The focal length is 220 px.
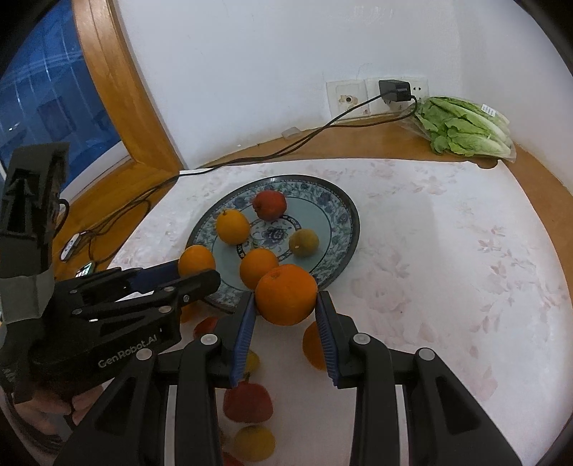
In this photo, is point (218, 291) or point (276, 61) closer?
point (218, 291)

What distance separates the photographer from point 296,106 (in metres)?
0.38

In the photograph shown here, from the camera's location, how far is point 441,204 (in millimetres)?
197

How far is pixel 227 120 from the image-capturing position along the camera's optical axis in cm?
37.6

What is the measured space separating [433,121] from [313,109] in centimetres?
23.5

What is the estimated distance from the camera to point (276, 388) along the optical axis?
0.13 metres

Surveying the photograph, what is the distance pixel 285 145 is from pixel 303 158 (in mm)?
78

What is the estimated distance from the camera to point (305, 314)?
0.11 meters

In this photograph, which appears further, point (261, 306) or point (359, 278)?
point (359, 278)

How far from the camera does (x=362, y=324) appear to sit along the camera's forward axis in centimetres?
14.5

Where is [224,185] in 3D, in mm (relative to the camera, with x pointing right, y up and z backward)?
(-100, 88, -330)

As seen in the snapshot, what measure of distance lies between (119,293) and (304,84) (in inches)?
17.24

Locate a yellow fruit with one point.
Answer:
(255, 442)

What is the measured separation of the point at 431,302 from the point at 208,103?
1.481 ft

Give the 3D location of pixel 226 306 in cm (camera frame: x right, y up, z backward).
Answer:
(-4.8, -5.0, -16.3)

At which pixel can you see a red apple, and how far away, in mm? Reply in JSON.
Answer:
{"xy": [247, 401], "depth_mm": 103}

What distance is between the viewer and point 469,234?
0.529 ft

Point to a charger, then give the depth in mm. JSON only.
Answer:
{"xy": [394, 89], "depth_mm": 304}

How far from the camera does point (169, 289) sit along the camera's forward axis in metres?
0.12

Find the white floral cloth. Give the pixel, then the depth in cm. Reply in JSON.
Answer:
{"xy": [465, 269], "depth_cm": 14.3}

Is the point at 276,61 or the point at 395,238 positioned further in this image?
the point at 276,61
